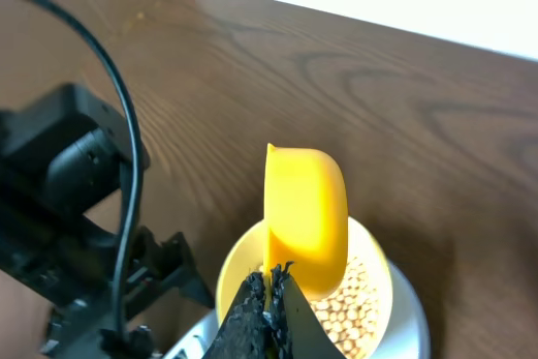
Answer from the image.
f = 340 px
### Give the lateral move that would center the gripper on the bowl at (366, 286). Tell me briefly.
Probably 74 mm to the right.

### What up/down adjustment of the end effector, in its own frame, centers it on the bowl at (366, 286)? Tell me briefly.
It's 89 mm down.

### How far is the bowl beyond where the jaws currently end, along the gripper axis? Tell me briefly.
Estimated 111 mm.

